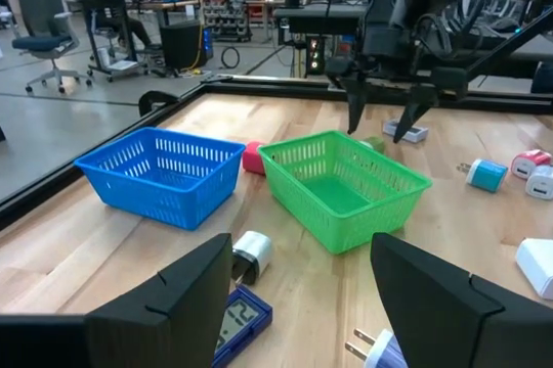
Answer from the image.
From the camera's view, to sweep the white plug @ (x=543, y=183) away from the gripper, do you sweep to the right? yes
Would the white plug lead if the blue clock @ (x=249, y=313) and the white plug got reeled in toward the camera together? no
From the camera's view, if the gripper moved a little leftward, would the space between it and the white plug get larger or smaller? larger
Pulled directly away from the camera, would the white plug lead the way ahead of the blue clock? yes
